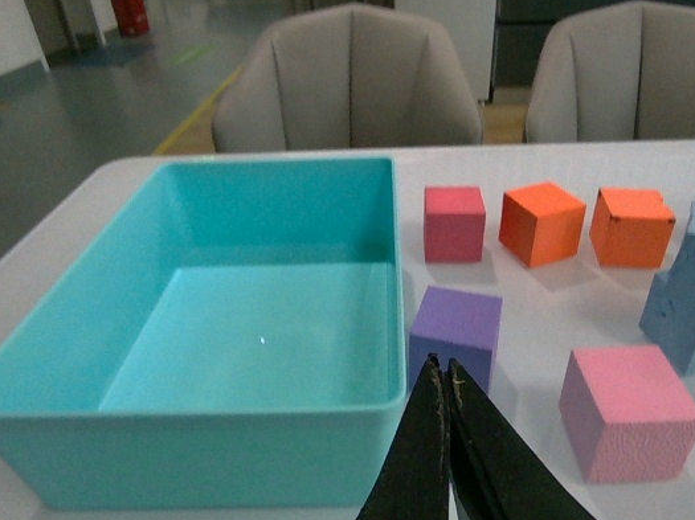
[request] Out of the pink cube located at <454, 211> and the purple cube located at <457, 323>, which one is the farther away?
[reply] the pink cube
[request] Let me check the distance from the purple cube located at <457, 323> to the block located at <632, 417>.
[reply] 123 mm
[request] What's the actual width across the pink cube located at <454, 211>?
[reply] 58 mm
